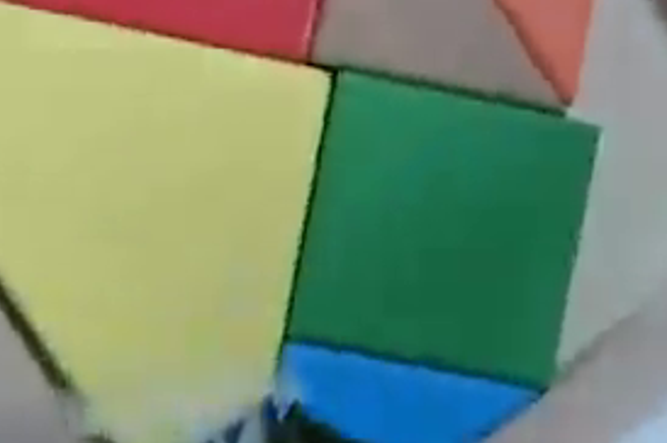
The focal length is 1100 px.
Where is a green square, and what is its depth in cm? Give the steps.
Pixel: (446, 212)
Opposite edges: (419, 361), (470, 98)
Span in pixels = √((470 − 419)² + (361 − 98)²) = 268 px
Physical span ≈ 3.2 cm
Distance = focal length × physical span / span in pixels = 1100 × 3.2 / 268 = 13.1 cm
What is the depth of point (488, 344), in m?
0.13
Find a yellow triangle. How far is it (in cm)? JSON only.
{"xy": [127, 171], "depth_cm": 13.1}
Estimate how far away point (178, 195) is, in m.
0.13
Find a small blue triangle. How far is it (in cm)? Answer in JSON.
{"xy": [419, 415], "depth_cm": 13.4}
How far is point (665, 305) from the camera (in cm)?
14.2
